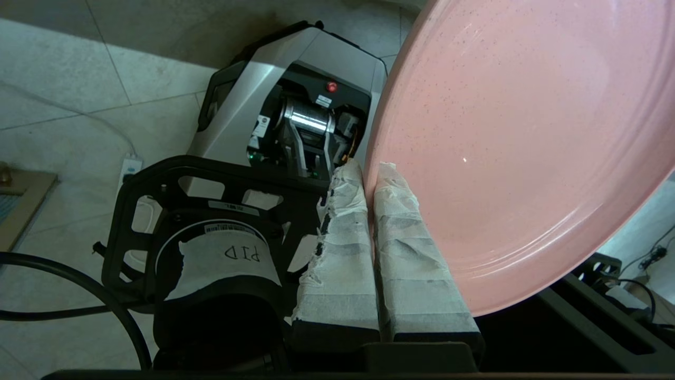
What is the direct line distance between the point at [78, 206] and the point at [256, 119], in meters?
0.712 meters
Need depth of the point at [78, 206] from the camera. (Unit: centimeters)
113.1 centimeters
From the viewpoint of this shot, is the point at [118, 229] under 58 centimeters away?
yes
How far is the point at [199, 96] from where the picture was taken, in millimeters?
1067 millimeters
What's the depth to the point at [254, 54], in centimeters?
85.6 centimeters
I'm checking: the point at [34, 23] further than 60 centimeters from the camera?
yes
